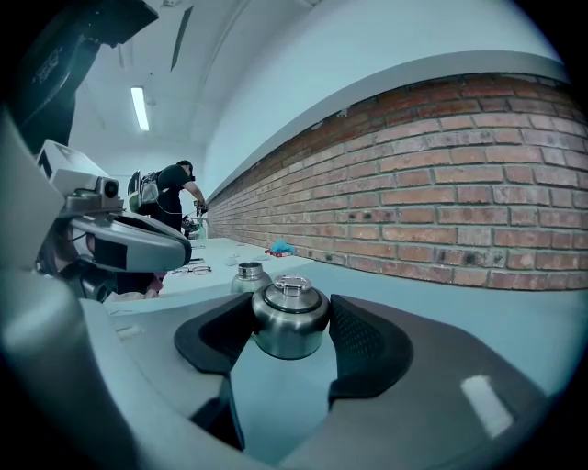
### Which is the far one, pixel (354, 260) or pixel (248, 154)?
pixel (248, 154)

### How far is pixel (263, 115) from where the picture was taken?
approx. 72.4 cm

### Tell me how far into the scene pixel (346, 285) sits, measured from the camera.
approx. 37.5 cm

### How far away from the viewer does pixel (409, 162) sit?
approx. 33.0 cm

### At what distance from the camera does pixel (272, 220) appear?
approx. 90.0 cm

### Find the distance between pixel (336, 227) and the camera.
approx. 54.9 cm

